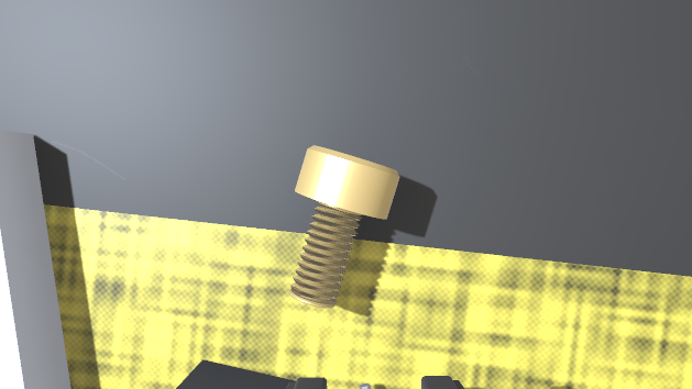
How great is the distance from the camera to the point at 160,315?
23.6cm

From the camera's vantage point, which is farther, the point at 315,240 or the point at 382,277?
the point at 382,277

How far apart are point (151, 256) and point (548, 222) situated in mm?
172

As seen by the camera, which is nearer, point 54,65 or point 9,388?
point 9,388

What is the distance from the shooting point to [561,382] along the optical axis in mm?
229

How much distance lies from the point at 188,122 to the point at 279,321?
95 millimetres

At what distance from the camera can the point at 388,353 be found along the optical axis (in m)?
0.232

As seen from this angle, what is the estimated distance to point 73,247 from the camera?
9.31 inches

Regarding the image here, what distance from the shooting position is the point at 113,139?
23.4cm

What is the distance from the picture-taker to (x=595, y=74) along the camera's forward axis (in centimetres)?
22.4

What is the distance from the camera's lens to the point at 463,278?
0.752 feet

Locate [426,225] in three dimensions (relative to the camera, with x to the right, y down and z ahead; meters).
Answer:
(0.034, 0.013, 0.229)

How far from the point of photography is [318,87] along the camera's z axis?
0.230 m

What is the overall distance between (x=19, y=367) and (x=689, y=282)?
273 millimetres

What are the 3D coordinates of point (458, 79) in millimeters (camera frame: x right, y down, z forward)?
(48, -49, 227)

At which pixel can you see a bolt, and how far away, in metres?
[337, 224], 0.204 metres
